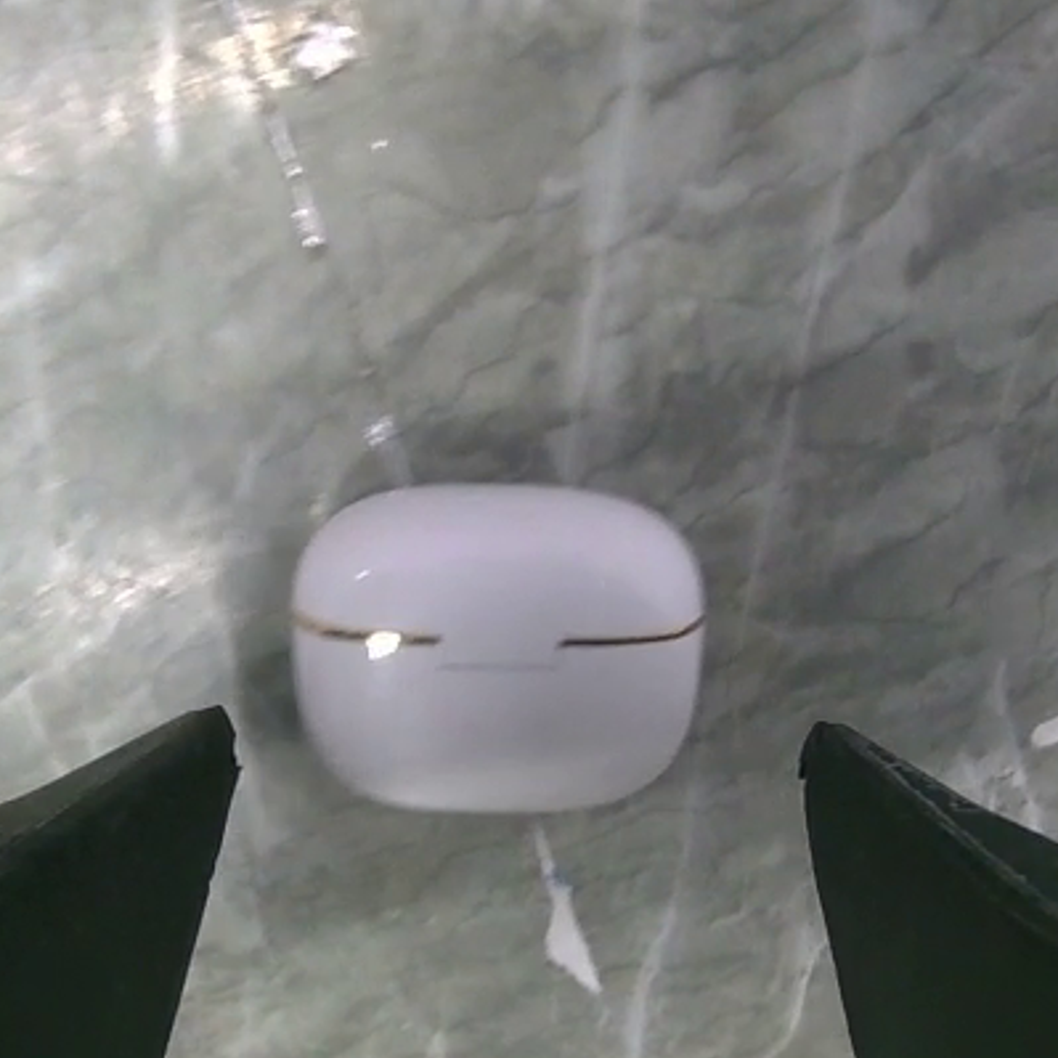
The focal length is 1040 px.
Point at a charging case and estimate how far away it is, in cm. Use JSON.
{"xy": [499, 637], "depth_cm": 12.8}
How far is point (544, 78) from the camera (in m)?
0.122
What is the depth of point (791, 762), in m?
0.165
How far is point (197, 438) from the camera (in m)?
0.140
